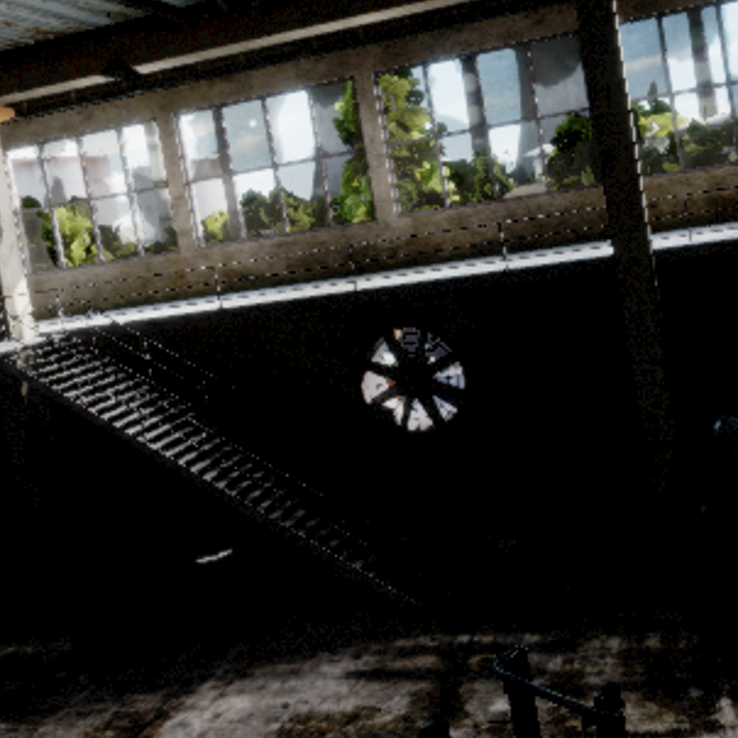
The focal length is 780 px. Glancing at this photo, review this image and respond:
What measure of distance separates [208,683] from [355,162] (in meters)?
22.9

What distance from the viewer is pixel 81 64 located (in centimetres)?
1193

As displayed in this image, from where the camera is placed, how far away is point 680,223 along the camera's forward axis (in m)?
11.9

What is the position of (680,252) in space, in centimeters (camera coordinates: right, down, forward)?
(420, -156, 987)

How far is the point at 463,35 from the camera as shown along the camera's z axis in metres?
12.5

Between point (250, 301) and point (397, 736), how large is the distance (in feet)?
29.5

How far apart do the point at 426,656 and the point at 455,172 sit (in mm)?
25378

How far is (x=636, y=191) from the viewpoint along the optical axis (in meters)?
9.26

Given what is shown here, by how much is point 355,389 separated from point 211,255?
3.80 meters

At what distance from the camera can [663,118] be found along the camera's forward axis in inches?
991

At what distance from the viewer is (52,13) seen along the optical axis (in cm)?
1413

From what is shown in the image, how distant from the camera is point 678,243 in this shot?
1009cm

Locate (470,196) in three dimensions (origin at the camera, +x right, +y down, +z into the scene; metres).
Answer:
(4.27, -7.24, 31.49)

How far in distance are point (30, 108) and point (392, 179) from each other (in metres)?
7.60

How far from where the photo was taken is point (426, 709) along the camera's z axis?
8816 millimetres

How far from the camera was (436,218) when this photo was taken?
13548 millimetres

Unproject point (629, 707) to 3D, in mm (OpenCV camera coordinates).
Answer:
(2597, 3217, 7967)
